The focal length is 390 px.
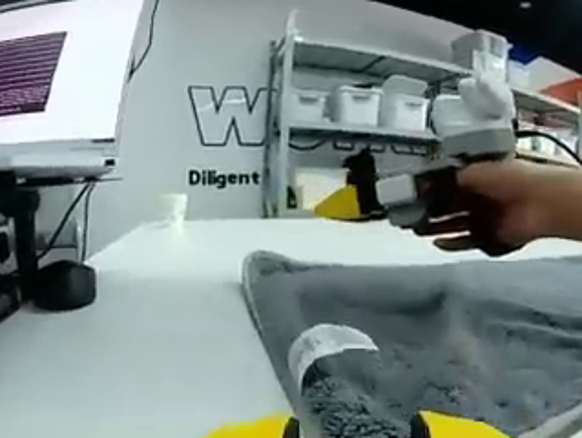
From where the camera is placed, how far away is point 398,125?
2459 millimetres

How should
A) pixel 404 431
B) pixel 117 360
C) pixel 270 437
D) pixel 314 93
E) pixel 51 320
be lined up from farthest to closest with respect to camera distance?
pixel 314 93, pixel 51 320, pixel 117 360, pixel 404 431, pixel 270 437

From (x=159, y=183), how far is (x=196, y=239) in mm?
2104

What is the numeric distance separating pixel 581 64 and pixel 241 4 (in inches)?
151.59

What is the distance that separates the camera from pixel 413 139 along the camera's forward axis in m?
2.635

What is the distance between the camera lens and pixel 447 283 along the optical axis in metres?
0.366

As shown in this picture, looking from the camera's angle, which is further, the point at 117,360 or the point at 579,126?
the point at 579,126

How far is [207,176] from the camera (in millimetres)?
2796

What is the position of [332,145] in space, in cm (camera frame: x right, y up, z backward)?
(32.0, 58.2, -299.0)

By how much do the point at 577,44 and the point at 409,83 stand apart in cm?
248.9

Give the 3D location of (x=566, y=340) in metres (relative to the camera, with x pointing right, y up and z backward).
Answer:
(0.187, -0.082, -0.206)

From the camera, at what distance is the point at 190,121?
2722mm

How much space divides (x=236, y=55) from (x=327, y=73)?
71.8 centimetres

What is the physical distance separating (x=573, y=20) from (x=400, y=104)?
232.4cm

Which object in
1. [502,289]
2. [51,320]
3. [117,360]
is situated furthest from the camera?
[502,289]

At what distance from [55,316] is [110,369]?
0.413 feet

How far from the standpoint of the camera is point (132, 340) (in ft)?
0.805

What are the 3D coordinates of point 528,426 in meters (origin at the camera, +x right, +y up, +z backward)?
(0.101, -0.091, -0.127)

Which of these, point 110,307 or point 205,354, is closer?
point 205,354

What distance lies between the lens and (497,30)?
3179 millimetres

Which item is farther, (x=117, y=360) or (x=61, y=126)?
(x=61, y=126)

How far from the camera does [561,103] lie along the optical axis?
2930 millimetres

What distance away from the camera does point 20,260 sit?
1.433 feet
